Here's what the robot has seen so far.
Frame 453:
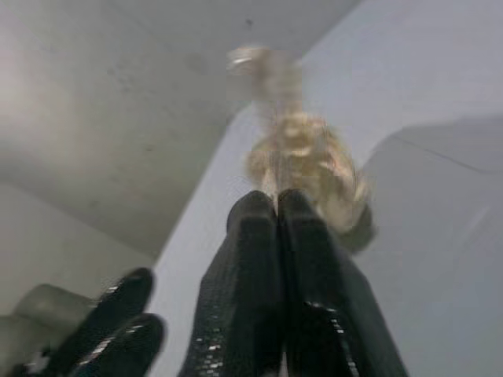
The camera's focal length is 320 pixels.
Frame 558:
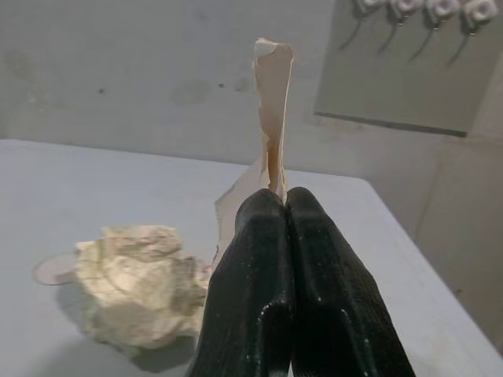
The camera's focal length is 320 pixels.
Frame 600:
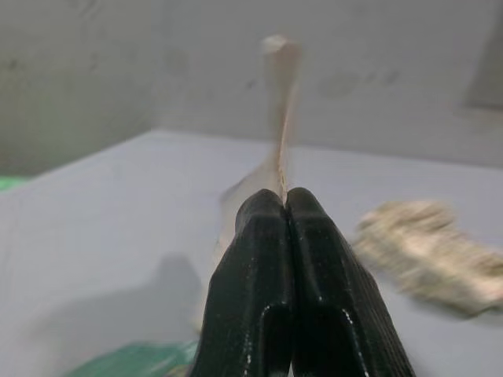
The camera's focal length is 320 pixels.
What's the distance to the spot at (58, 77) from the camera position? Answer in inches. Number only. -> 32.1
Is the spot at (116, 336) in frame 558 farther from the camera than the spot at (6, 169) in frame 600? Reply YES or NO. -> NO
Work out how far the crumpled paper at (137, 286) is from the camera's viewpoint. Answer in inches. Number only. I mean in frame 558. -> 9.9
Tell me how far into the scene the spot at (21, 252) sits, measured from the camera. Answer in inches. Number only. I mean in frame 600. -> 10.0
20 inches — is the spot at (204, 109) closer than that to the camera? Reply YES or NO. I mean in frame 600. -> NO
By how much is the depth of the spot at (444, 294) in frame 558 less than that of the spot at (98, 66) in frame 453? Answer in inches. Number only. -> 22.8
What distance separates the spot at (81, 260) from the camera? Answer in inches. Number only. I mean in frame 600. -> 9.9
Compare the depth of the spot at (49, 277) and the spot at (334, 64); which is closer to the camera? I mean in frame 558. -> spot at (49, 277)
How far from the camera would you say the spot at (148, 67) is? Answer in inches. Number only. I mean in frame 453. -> 34.7
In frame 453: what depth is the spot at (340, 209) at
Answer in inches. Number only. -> 7.5
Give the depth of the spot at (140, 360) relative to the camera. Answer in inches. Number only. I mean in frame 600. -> 6.7
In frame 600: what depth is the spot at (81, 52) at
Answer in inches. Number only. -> 31.4
